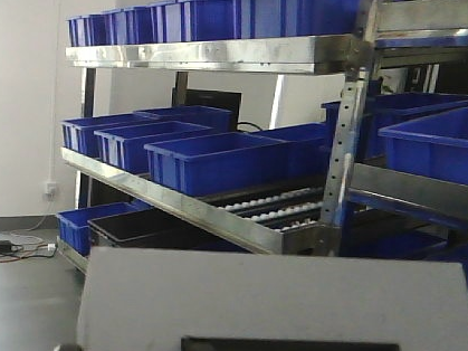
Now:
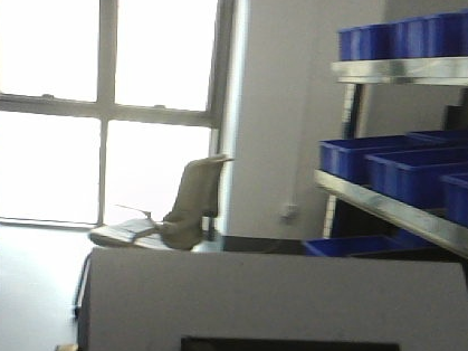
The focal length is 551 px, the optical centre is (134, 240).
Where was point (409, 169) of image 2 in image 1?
[124, 141]
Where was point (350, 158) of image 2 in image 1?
[84, 134]
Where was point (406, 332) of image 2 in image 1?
moved
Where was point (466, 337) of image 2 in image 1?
moved
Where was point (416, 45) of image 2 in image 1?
[122, 33]
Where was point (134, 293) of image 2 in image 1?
moved
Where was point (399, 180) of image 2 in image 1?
[118, 151]
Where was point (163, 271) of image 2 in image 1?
moved
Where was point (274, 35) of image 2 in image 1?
[15, 20]
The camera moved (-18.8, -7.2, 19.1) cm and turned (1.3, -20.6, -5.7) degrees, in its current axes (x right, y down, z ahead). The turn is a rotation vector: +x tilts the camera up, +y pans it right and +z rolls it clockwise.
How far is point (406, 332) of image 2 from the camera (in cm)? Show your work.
In image 1: it moved, so can't triangulate
Depth by eye ≈ 13.2 cm
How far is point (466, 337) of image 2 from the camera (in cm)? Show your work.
In image 1: it moved, so can't triangulate
Depth by eye ≈ 13.4 cm
